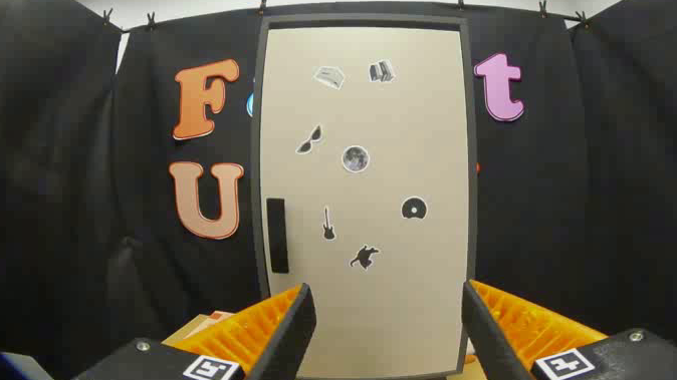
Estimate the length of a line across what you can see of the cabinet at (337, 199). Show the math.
True span ≈ 36.7 cm
Endpoints: (252, 199), (474, 199)
Apparent span = 474 − 252 = 222 px
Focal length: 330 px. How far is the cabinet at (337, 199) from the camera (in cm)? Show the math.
Distance from the camera = focal length × true span ÷ apparent span = 330 × 36.7 ÷ 222 = 54.6 cm
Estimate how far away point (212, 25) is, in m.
1.048
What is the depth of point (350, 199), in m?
0.517
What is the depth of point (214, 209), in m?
0.981
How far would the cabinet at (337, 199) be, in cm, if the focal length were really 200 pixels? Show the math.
Distance from the camera = focal length × true span ÷ apparent span = 200 × 36.7 ÷ 222 = 33.1 cm
